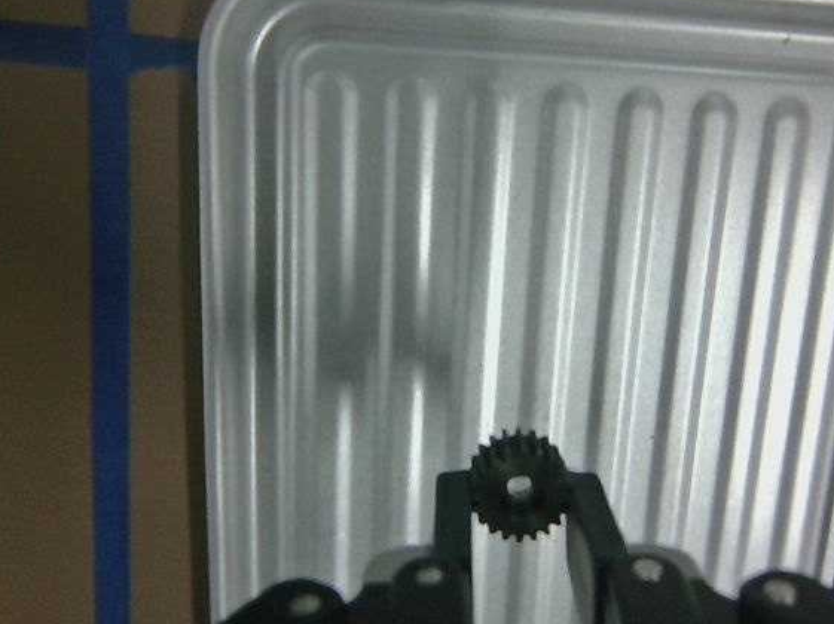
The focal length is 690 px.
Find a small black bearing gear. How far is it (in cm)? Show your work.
Location: (518, 474)
Edge pixels: (514, 434), (525, 535)
Apparent size = sqrt((525 - 514)^2 + (535 - 434)^2) = 102 px
True size ≈ 2.1 cm
Distance from the camera = focal length * true size / apparent size = 690 * 2.1 / 102 = 14.2 cm
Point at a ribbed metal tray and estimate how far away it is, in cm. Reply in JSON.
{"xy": [610, 211], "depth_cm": 18.9}
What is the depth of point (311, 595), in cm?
10.5
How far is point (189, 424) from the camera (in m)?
0.192
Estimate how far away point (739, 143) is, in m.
0.188
